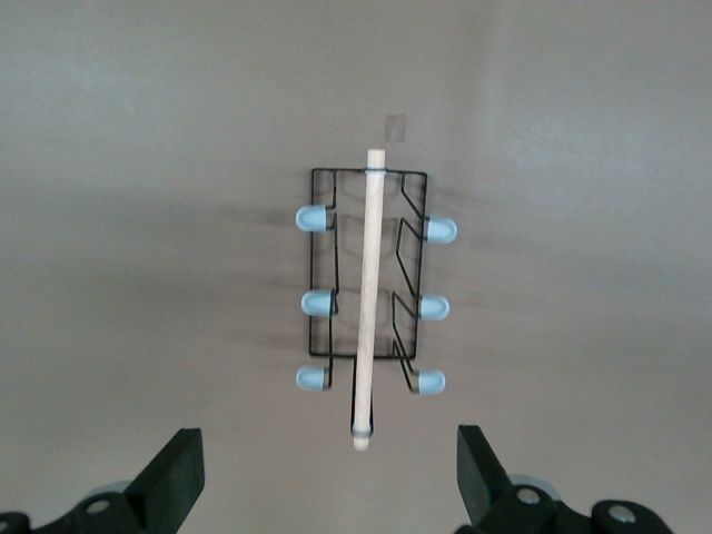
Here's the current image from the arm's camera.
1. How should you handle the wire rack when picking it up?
Grip gently, avoid bending the wires
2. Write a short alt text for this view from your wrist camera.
A black wire rack with capped prongs and a pale rod lies on a plain grey surface between two dark gripper fingers.
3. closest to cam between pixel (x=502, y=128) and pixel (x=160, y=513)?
Pixel (x=160, y=513)
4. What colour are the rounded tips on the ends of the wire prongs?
Light blue
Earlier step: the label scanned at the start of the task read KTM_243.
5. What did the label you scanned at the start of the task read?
KTM_243
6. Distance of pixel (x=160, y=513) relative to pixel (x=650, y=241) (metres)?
0.570 meters
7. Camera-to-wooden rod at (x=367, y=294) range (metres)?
0.354 meters
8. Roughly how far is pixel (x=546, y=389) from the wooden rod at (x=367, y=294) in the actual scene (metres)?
0.333 meters
